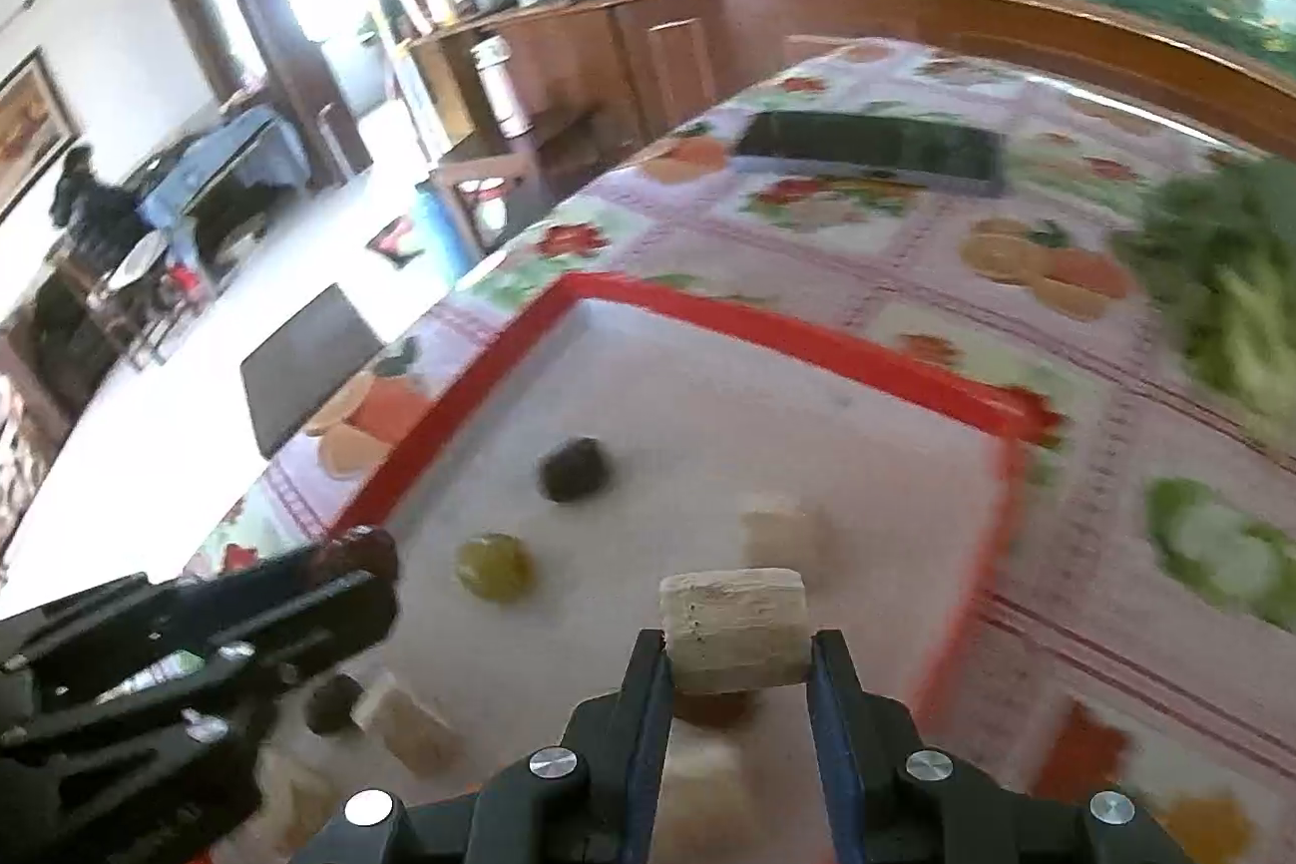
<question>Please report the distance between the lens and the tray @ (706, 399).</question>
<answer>0.23 m</answer>
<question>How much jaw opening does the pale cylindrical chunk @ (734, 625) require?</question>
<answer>0.03 m</answer>
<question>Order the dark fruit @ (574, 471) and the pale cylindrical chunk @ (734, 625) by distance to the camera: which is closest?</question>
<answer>the pale cylindrical chunk</answer>
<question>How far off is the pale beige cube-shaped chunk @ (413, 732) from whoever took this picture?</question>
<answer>0.16 m</answer>
